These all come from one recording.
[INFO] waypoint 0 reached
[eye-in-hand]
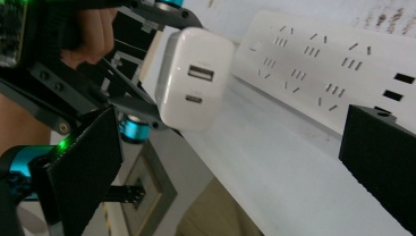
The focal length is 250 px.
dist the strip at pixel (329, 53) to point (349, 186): 12 cm.
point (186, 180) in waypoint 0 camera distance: 169 cm.
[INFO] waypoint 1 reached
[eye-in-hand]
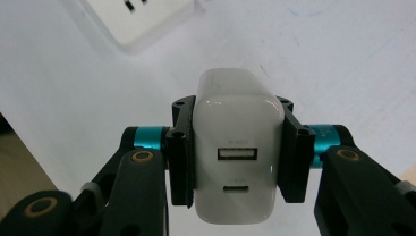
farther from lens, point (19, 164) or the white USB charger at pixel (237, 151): Point (19, 164).
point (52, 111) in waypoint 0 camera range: 14 cm.
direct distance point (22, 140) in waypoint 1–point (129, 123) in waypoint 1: 10 cm.
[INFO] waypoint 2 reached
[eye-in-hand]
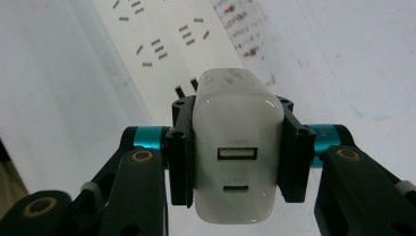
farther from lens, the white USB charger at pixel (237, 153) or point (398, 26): Point (398, 26).
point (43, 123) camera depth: 22 cm.
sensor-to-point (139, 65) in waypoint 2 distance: 20 cm.
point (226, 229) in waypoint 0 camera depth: 47 cm.
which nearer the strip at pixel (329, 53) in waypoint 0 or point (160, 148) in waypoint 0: The strip at pixel (329, 53) in waypoint 0.
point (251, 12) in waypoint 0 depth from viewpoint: 36 cm.
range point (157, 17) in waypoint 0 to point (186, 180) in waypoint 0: 164 cm.
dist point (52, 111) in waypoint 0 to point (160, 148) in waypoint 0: 195 cm.
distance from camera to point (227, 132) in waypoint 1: 9 cm.
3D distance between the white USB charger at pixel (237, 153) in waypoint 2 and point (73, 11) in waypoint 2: 22 cm.
